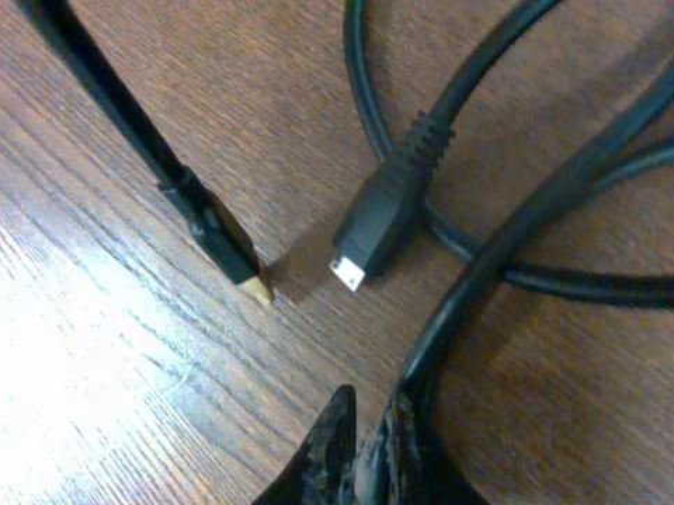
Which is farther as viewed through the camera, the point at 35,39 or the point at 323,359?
the point at 35,39

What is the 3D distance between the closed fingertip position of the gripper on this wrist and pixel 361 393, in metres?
0.018

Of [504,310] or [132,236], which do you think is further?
[132,236]

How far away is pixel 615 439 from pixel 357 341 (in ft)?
0.202

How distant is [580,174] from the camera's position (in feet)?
0.325

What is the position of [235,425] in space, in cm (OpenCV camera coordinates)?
(-2.6, 4.6, 12.2)

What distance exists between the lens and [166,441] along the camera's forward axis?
0.128m

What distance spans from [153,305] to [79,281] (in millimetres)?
29

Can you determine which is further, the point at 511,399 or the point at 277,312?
the point at 277,312

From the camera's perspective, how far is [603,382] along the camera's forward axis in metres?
0.095

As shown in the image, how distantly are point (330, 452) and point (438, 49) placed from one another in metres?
0.105

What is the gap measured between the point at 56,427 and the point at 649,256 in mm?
167

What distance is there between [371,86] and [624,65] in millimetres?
64

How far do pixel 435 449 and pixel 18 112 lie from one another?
0.601 ft

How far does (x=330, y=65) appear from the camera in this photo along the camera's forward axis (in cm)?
13.3

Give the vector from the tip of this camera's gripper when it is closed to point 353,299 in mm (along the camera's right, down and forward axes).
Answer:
(-4, -22, 23)

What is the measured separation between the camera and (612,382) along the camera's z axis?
0.310 feet

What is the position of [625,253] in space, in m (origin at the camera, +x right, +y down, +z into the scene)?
(0.066, 0.000, 0.098)

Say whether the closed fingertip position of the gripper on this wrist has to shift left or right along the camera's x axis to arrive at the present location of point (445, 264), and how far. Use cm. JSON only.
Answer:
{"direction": "right", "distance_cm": 1.9}

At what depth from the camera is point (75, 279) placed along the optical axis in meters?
0.149

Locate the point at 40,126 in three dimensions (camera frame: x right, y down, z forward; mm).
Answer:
(-103, -44, 167)

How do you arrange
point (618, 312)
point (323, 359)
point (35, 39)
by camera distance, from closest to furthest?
point (618, 312)
point (323, 359)
point (35, 39)

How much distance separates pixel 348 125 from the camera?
127 millimetres

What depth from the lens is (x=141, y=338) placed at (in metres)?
0.137

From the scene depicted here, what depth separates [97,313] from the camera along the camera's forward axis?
0.472 feet

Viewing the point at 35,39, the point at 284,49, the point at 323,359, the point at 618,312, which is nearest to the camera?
the point at 618,312

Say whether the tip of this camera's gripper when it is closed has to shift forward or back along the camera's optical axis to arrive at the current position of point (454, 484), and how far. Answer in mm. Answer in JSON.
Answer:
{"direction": "back", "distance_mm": 37}
